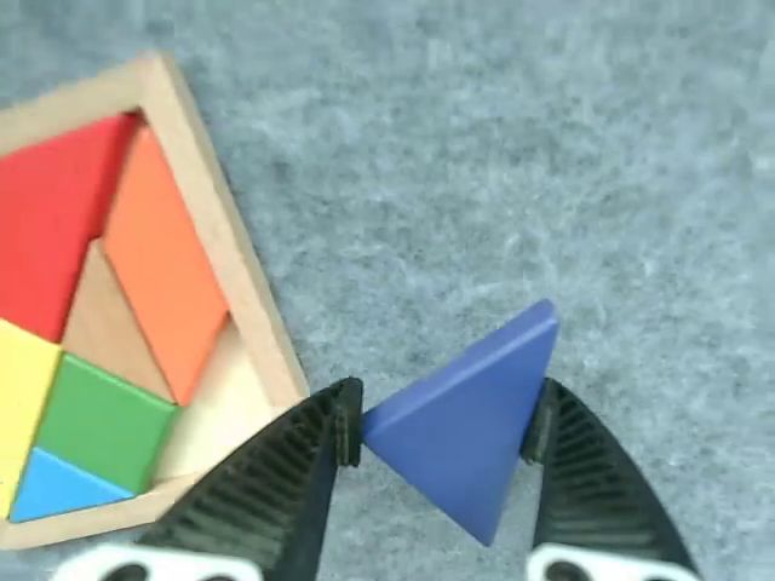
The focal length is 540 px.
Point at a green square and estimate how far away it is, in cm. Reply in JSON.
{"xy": [103, 424], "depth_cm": 16.2}
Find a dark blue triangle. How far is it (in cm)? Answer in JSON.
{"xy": [451, 430], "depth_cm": 11.7}
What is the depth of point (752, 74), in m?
0.127
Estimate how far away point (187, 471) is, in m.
0.172
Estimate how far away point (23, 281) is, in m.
0.151
